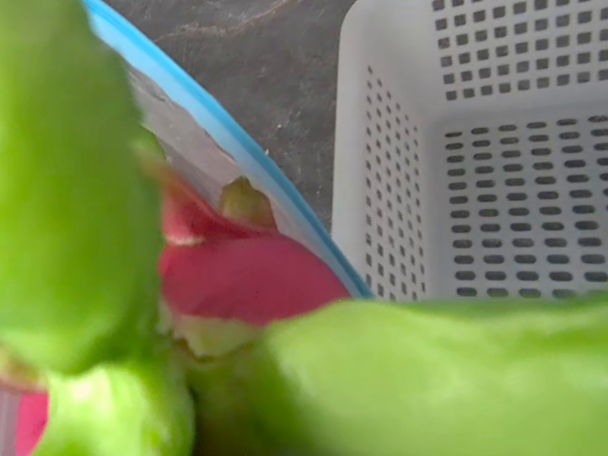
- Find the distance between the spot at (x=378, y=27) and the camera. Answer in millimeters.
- ~379 millimeters
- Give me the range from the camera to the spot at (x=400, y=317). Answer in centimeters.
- ~7.7 centimeters
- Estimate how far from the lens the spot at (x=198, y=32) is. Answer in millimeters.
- ~553 millimeters
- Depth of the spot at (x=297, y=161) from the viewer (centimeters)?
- ~46.4 centimeters
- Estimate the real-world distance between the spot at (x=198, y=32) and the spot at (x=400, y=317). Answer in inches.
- ~20.8 inches
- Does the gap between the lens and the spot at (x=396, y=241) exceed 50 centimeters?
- No
